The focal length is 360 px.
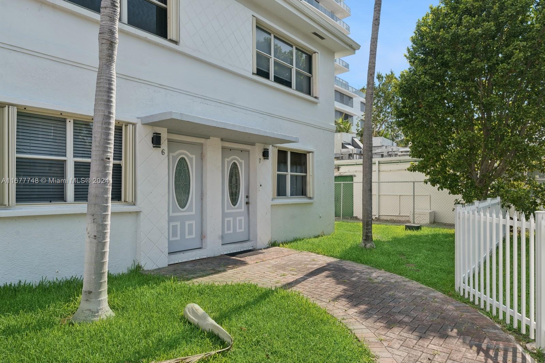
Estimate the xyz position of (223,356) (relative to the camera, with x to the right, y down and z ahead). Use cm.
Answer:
(-45, 161, 329)

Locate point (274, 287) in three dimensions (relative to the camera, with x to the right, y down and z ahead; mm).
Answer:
(29, 1642, 5531)

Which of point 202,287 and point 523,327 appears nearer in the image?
point 523,327

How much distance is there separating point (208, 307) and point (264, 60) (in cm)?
674

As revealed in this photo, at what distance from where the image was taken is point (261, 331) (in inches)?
150

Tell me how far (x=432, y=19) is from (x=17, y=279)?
1196 centimetres

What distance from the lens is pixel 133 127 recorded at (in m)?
6.23

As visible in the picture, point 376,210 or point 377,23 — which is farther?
point 376,210

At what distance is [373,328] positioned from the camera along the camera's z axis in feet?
13.6

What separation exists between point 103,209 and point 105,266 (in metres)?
0.65

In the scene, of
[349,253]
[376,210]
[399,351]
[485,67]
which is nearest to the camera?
[399,351]

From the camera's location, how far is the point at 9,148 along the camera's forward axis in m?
4.88

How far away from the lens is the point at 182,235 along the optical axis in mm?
7277

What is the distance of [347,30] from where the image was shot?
45.3 m

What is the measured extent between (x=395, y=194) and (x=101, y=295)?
47.0 ft

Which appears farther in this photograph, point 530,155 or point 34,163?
point 530,155

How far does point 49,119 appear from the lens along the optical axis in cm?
537

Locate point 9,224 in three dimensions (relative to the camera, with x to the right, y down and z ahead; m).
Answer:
(-3.59, 0.59, 4.86)

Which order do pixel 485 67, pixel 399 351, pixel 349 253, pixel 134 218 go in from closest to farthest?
pixel 399 351 → pixel 134 218 → pixel 349 253 → pixel 485 67

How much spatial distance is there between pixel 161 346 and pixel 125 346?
333 mm

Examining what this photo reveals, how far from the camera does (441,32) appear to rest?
10.1 metres

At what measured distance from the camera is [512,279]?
21.0 feet

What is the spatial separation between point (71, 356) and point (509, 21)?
460 inches
